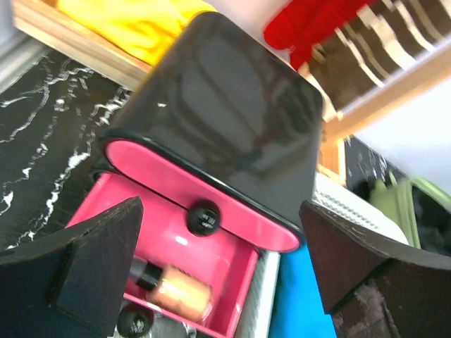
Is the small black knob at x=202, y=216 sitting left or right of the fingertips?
Left.
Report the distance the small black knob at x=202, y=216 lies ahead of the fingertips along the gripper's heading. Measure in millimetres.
30 mm.
